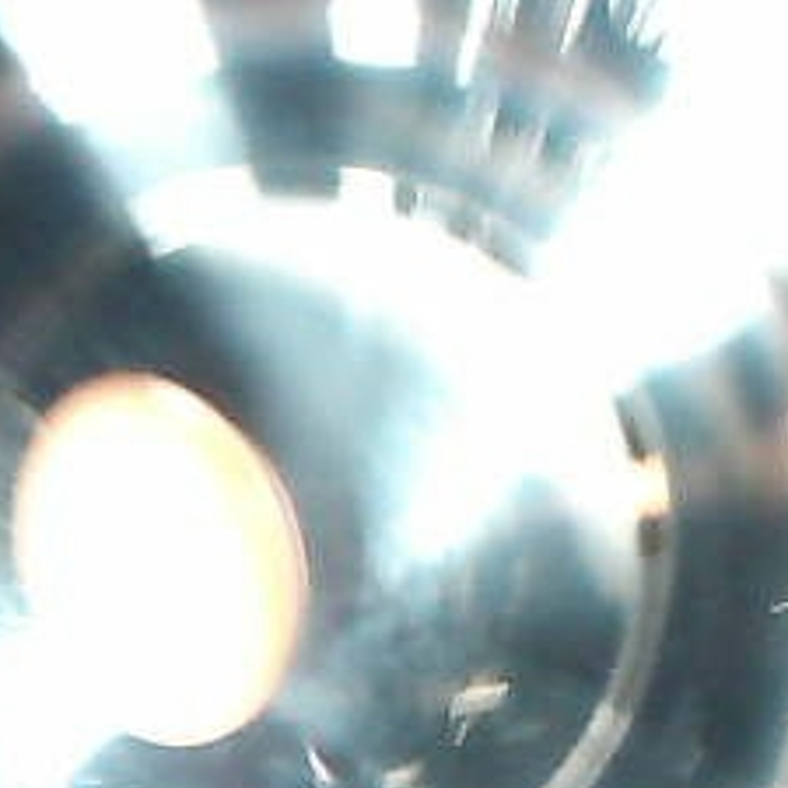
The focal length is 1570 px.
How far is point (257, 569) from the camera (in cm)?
30.0
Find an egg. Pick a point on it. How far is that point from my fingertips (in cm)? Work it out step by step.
Where the fingertips would meet: pixel (324, 576), depth ≈ 13.4 cm
Egg: pixel (162, 558), depth ≈ 30.0 cm
Ahead = object depth - fingertip depth = 30.0 - 13.4 = 16.6 cm
Right of the fingertips ≈ -3.1 cm
Down from the fingertips ≈ 2.9 cm
Total distance = √(ahead² + right² + down²) = √(16.6² + (-3.1)² + 2.9²) = 17.1 cm
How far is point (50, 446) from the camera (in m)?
0.304
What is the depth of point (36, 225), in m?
0.286
